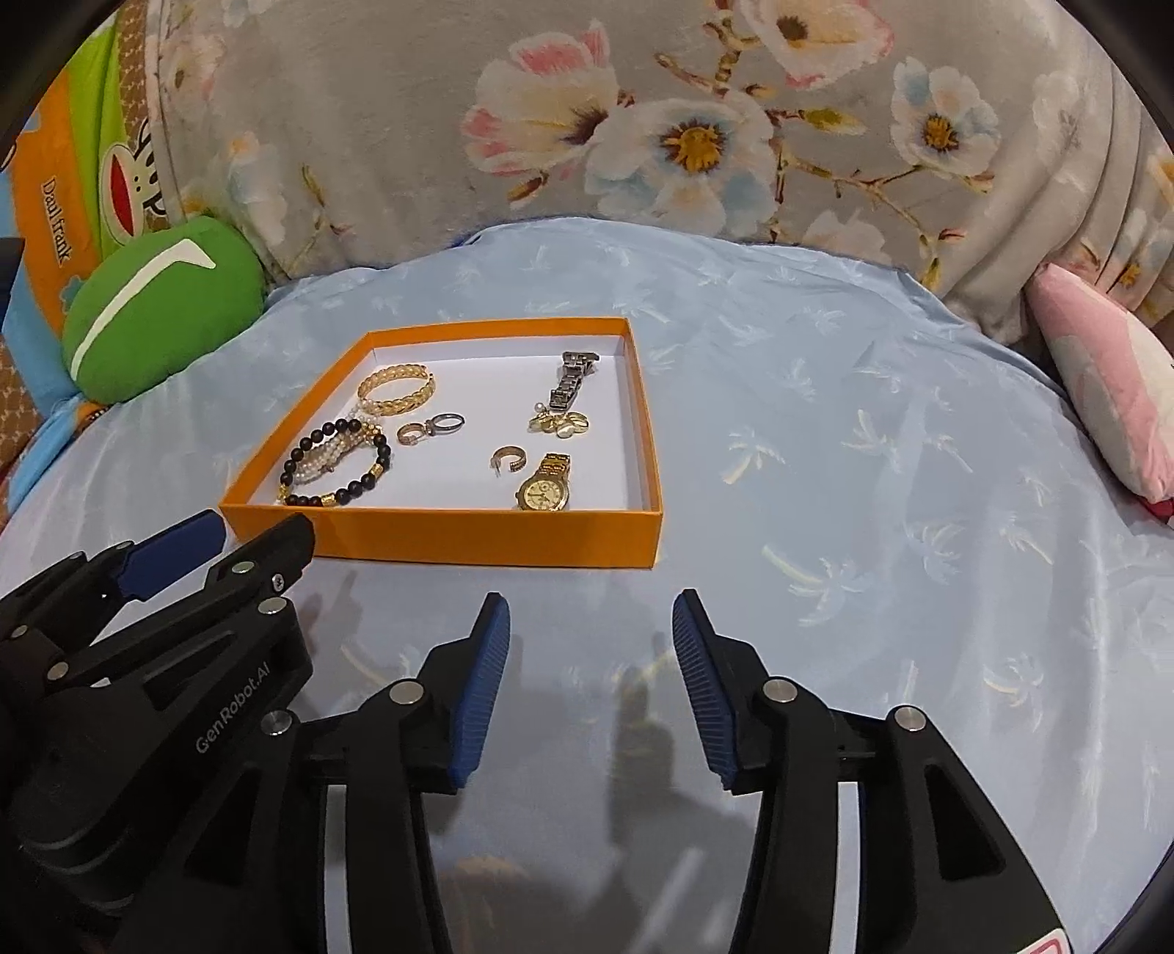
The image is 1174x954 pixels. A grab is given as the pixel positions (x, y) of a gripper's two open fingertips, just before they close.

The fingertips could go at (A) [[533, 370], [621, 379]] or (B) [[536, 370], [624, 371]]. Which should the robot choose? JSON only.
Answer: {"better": "A", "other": "blocked"}

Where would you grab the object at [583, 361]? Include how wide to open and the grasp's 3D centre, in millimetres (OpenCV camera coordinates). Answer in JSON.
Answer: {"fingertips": [[545, 382], [597, 385]], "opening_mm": 35, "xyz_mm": [-12, -72, 294]}

